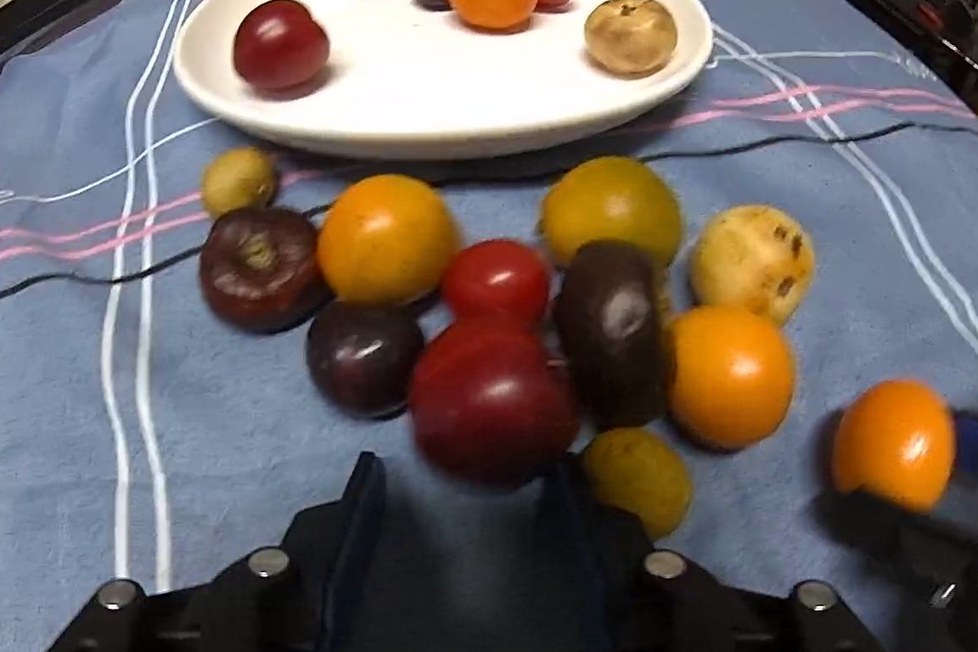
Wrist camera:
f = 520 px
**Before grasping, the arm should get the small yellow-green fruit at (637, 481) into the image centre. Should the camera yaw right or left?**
right

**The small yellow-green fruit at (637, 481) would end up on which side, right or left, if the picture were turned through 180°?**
left

